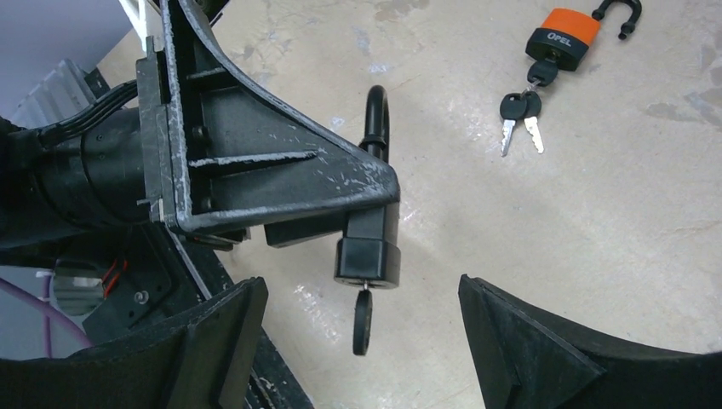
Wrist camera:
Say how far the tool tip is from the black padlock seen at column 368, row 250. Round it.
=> 1 centimeter.
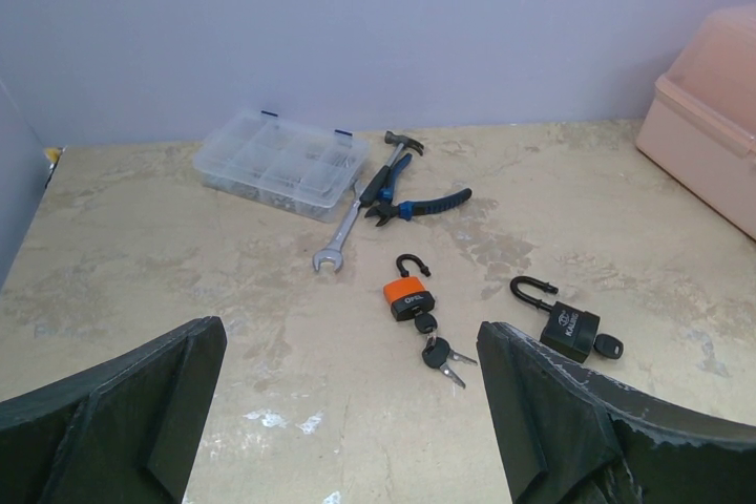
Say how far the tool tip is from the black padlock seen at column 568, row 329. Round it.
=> 38 centimeters.
